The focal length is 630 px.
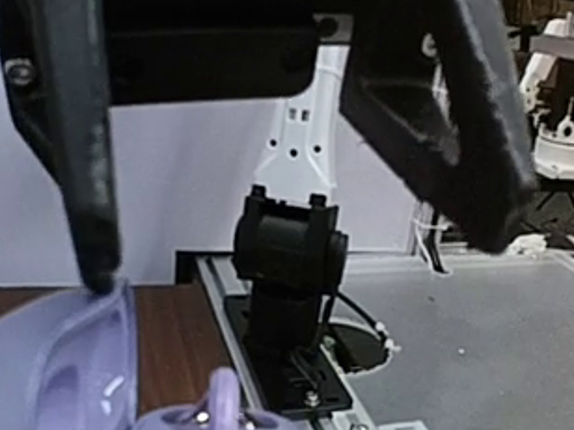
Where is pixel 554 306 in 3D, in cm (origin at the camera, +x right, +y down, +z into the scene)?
(31.9, 10.6, 69.7)

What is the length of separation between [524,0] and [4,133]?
63.0 centimetres

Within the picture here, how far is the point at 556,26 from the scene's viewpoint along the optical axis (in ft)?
2.497

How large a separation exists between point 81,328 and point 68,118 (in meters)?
0.027

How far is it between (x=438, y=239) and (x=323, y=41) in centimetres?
67.5

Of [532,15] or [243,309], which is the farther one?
[532,15]

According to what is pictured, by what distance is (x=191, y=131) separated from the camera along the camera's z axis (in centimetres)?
68.0

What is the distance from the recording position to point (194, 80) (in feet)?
0.455

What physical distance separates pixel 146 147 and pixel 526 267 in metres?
0.519

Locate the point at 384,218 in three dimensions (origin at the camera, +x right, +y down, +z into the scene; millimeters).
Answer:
(123, 5, 785)

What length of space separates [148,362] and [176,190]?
0.234 m

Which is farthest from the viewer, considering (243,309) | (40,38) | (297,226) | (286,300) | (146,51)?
(243,309)

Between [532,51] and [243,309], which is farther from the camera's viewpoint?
[532,51]

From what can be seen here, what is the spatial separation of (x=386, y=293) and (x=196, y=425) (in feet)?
2.075

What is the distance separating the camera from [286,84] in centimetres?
14.5

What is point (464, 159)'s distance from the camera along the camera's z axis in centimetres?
9.2

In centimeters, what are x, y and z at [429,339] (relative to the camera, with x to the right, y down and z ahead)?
(14.2, 12.2, 60.4)

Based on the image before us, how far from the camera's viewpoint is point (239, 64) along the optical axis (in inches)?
5.44

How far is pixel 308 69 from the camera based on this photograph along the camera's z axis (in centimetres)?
14.4

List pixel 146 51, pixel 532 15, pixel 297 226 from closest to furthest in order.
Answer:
pixel 146 51
pixel 297 226
pixel 532 15

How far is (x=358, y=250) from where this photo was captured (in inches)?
31.09

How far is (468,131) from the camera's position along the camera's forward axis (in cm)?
9.1

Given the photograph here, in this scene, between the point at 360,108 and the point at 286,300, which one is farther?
the point at 286,300
